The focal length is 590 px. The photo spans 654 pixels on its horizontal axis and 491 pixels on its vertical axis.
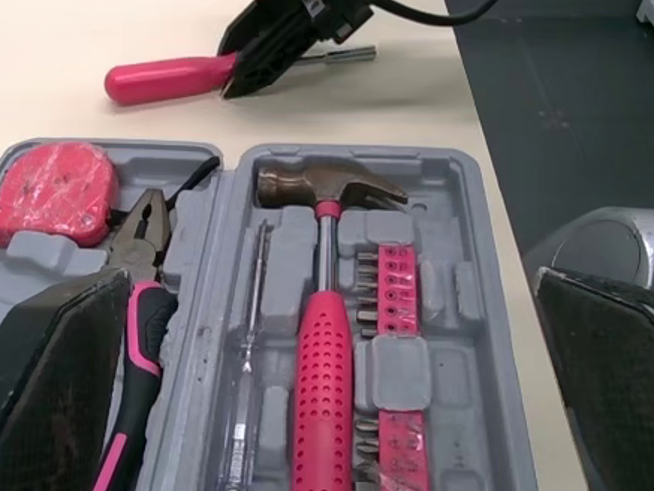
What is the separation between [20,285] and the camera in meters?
0.26

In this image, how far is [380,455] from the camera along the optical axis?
0.20 metres

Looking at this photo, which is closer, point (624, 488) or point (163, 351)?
point (624, 488)

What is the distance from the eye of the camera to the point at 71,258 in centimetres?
26.2

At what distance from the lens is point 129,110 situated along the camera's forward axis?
35.9 centimetres

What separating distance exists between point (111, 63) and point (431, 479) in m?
0.33

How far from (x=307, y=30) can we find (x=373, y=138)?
0.08 m

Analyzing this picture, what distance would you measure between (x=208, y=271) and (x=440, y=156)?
0.419ft

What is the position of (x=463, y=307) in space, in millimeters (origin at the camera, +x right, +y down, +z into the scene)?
(55, 25, 243)

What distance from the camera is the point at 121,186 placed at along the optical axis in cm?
30.4

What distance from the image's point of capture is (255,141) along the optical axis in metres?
0.34

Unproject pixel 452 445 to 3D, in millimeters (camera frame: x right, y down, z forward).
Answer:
(46, 73, 221)

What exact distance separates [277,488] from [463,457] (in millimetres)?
68

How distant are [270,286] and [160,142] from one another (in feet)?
0.35

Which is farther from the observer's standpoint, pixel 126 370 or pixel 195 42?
pixel 195 42

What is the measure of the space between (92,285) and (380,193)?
20.8 cm

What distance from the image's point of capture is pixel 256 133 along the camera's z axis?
0.34 m

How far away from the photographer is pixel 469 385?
0.24 metres

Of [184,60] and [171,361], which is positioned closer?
[171,361]

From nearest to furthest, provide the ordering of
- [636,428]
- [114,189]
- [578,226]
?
1. [636,428]
2. [114,189]
3. [578,226]

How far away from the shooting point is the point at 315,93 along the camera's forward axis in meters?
0.36

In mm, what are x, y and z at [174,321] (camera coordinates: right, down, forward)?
(-62, 31, 238)

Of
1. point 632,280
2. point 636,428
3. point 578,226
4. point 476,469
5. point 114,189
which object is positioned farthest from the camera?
point 578,226
